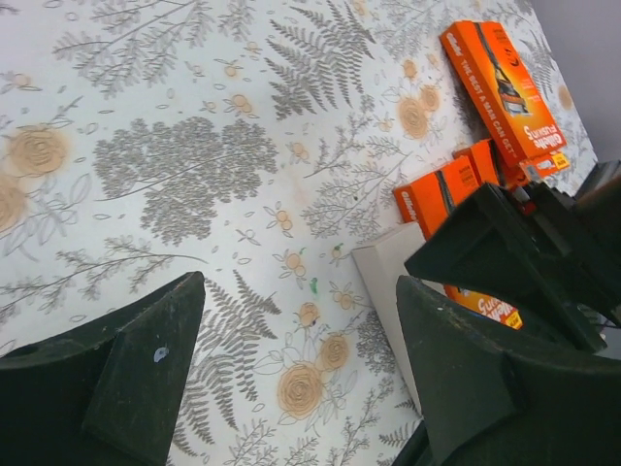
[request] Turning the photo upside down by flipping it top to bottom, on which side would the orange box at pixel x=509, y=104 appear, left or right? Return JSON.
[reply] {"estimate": "right"}
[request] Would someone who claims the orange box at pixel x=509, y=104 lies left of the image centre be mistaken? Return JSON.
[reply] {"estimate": "yes"}
